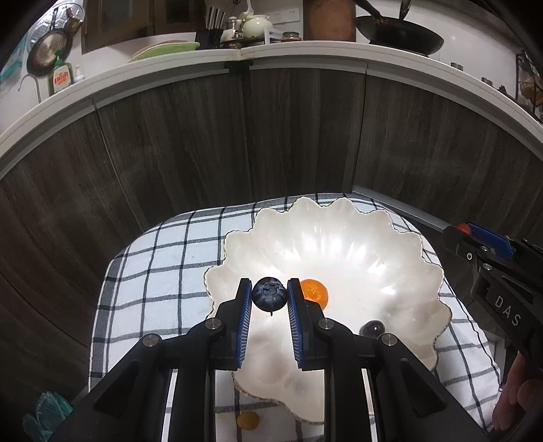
Depth comparison of pixel (397, 209) and pixel (241, 258): the farther is pixel (397, 209).
Depth comparison of pixel (151, 169) and pixel (329, 334): the farther is pixel (151, 169).
Depth comparison of pixel (269, 291) and pixel (224, 284): the farther is pixel (224, 284).
The estimated distance from pixel (269, 291) to pixel (329, 334) is 5.1 centimeters.
Looking through the camera, pixel (293, 358) is about 20.0 centimeters away.
Taking depth into account, pixel (224, 284) and pixel (397, 209) are 50.7 centimeters apart.
